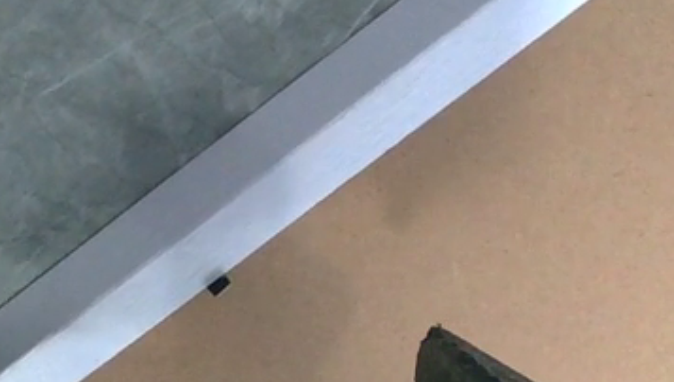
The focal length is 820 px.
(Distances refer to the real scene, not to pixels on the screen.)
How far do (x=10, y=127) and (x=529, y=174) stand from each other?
0.112 metres

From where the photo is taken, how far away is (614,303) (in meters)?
0.227

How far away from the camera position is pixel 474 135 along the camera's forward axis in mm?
175

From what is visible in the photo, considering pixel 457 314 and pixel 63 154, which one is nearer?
pixel 63 154

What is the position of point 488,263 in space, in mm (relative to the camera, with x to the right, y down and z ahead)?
(35, 17, 197)

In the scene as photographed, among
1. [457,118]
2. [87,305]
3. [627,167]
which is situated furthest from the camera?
[627,167]

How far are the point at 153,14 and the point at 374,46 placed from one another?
4.3 centimetres

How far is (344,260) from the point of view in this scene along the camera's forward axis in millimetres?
176

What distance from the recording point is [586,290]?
218 millimetres

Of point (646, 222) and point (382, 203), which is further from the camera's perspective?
point (646, 222)

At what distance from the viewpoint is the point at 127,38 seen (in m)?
0.133

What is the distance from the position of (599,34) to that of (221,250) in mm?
87

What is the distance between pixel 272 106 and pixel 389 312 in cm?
6.1

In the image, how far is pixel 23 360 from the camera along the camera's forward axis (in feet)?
0.473

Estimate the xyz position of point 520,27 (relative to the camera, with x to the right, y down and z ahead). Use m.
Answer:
(0.033, -0.030, 0.160)

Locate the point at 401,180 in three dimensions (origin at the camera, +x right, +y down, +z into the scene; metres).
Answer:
(0.013, -0.002, 0.172)

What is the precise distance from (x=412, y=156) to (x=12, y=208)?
0.261ft

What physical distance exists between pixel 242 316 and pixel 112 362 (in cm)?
2.9

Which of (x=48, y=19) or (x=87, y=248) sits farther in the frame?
(x=87, y=248)

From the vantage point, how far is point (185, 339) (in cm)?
16.7

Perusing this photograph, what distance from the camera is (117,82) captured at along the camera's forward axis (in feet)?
0.448

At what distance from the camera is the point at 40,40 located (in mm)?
125

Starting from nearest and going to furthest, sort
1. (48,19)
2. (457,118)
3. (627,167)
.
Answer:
(48,19), (457,118), (627,167)
